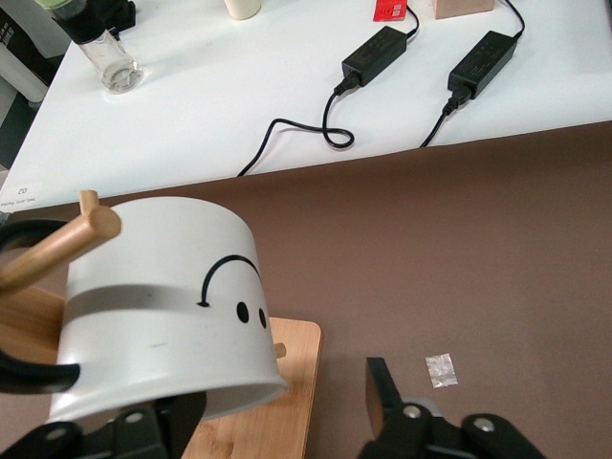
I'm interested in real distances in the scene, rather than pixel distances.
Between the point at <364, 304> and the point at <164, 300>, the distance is 304 millimetres.
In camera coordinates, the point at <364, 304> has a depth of 412 millimetres.
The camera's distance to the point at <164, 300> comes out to 136 millimetres.
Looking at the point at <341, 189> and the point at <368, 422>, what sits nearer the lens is the point at <368, 422>.
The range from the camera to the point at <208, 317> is 140 millimetres.
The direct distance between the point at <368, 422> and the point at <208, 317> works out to 281 millimetres.
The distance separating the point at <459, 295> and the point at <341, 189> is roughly 195 millimetres.
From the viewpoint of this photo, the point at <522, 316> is 374 millimetres away.
